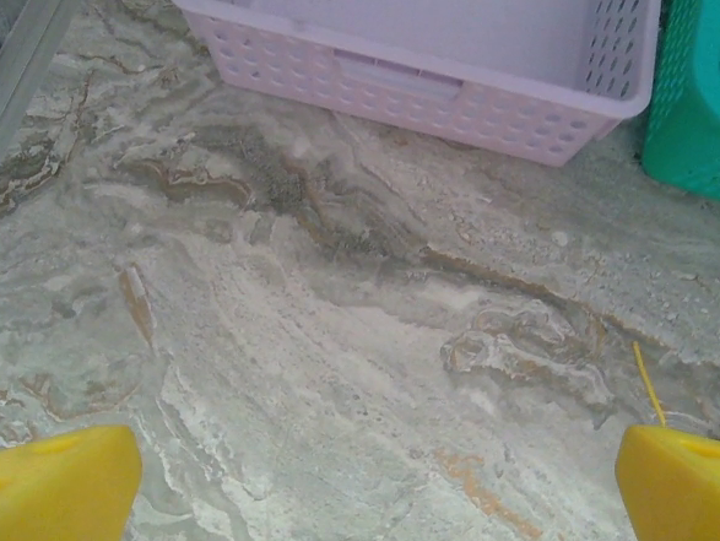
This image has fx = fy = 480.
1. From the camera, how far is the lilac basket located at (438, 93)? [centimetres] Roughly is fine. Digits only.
27
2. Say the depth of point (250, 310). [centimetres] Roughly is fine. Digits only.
29
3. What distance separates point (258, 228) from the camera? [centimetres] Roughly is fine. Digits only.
30
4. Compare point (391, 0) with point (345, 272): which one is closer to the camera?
point (345, 272)
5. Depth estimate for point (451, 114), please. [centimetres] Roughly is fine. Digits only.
29
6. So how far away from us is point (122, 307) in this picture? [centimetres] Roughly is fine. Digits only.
28
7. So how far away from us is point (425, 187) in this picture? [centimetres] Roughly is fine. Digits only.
31
